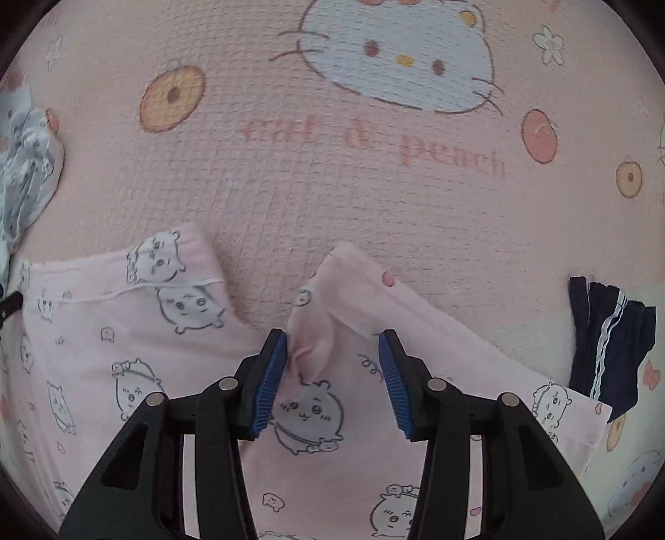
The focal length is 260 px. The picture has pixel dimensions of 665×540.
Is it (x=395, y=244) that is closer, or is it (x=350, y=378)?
(x=350, y=378)

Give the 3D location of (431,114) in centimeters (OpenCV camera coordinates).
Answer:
(8.1, -12.9, 16.8)

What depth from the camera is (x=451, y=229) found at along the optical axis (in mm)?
160

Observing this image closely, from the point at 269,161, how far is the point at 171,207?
75 millimetres

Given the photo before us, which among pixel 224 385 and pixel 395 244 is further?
pixel 395 244

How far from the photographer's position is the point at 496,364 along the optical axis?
127 mm

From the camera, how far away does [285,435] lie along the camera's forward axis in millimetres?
108

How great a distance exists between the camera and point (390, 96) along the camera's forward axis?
161mm

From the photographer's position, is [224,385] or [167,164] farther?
[167,164]

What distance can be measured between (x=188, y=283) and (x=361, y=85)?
182mm

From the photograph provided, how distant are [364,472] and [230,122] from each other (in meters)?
0.24

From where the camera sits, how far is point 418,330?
0.428ft

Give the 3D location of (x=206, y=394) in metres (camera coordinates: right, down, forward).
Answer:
(-0.040, 0.039, 0.068)

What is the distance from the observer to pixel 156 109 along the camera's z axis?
145mm

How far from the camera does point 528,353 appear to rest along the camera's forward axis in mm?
134

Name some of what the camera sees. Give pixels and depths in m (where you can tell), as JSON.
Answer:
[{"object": "folded navy garment", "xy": [602, 344]}, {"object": "bed", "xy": [332, 187], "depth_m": 0.159}]

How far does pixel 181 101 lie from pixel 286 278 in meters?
0.17

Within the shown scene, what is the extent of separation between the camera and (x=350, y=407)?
11.7 cm
